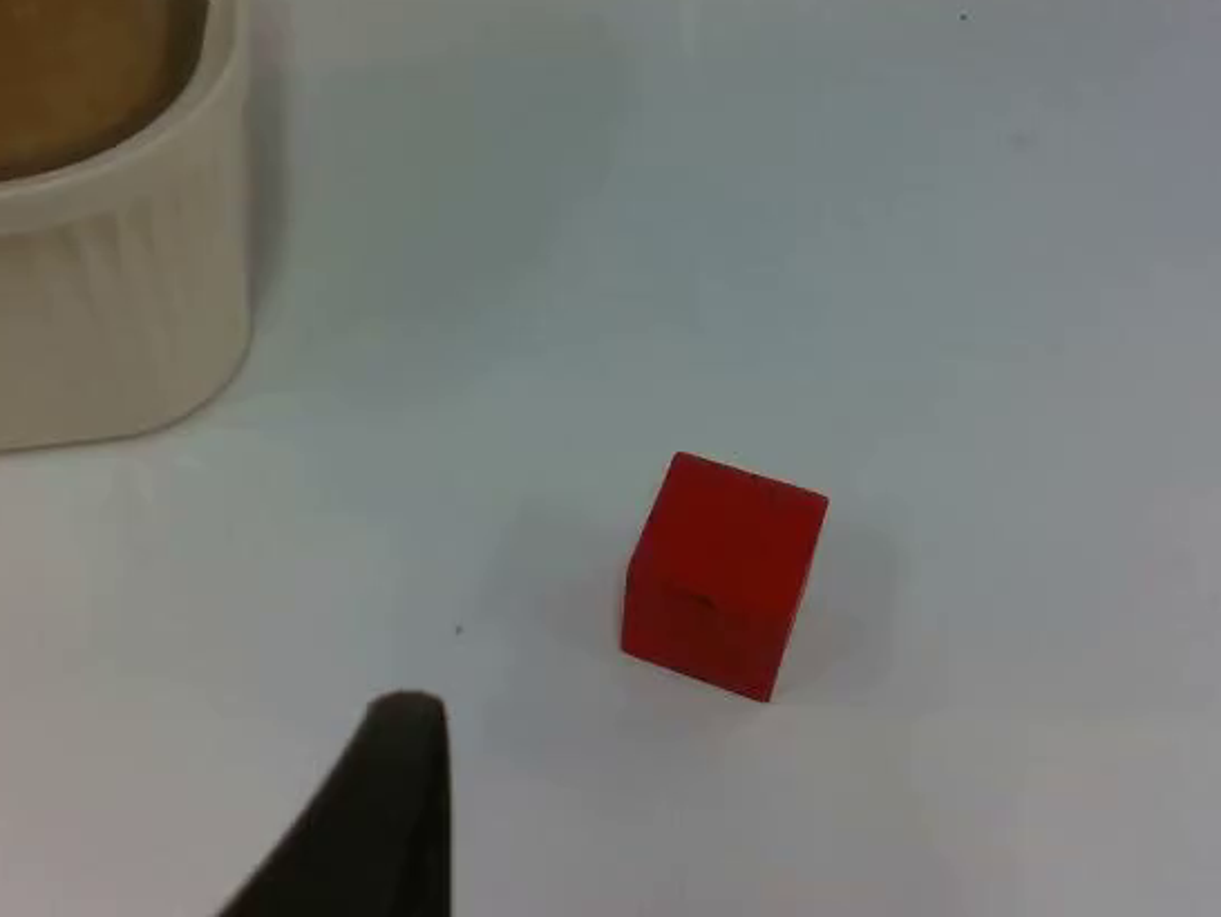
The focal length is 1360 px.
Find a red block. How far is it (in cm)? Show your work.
Pixel: (723, 578)
Edges: (686, 674), (748, 473)
Size in pixels = sqrt((748 - 686)^2 + (674 - 473)^2) = 210 px
Physical size ≈ 6.5 cm
Distance from the camera = focal length * physical size / size in pixels = 1360 * 6.5 / 210 = 42.1 cm
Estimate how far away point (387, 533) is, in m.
0.464
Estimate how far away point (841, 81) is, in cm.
62.7
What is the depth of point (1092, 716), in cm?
41.7
